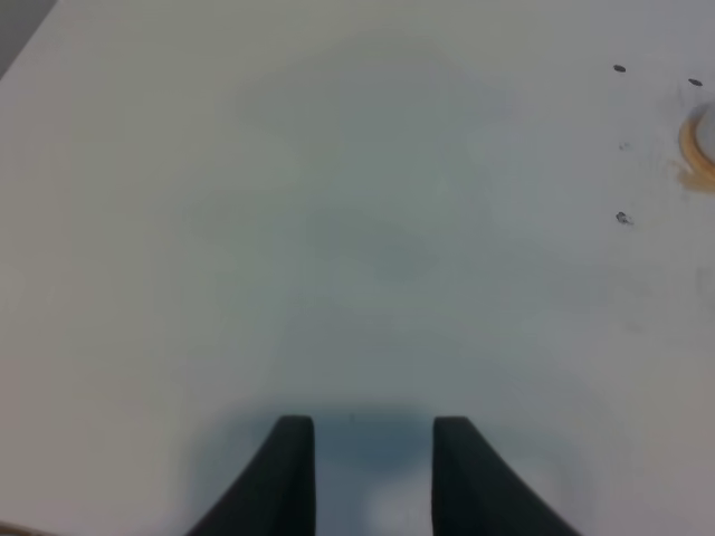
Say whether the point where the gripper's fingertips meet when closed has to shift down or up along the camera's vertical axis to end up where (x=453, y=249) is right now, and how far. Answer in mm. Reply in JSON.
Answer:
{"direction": "up", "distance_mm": 43}

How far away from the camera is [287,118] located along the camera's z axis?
0.444m

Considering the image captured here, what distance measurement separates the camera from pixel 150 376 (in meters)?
0.340

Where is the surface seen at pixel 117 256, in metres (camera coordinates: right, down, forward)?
(-0.136, -0.009, 0.378)

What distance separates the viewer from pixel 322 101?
1.492 feet

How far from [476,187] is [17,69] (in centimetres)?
31.5

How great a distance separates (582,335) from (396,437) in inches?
4.63

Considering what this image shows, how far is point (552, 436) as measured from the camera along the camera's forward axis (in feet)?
1.105

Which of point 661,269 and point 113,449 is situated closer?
point 113,449

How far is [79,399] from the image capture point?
332 mm

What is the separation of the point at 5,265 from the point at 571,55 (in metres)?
0.395

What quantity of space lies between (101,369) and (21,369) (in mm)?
38

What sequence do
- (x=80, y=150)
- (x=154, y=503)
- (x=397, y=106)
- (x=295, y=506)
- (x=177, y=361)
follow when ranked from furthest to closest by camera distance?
(x=397, y=106) → (x=80, y=150) → (x=177, y=361) → (x=154, y=503) → (x=295, y=506)

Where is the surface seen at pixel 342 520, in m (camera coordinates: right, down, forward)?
(-0.010, 0.113, 0.311)

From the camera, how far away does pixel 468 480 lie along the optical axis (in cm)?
9.5

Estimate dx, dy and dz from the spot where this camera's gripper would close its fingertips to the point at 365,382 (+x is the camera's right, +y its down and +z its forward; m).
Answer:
(-0.002, 0.026, 0.222)

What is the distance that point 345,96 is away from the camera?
0.458 m

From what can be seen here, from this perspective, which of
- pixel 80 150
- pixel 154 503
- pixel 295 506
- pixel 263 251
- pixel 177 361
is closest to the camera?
pixel 295 506

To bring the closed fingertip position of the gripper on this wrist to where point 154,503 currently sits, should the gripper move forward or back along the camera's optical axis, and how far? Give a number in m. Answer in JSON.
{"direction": "forward", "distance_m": 0.186}

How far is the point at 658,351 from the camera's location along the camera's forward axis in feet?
1.198

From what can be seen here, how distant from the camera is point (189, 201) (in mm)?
401

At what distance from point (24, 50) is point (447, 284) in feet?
1.095

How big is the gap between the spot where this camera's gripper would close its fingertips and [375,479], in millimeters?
209

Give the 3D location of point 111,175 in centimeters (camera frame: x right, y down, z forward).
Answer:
(-15.1, -5.8, 40.9)

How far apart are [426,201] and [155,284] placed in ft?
0.539

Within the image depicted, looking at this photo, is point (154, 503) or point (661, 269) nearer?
point (154, 503)

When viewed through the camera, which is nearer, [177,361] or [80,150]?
[177,361]
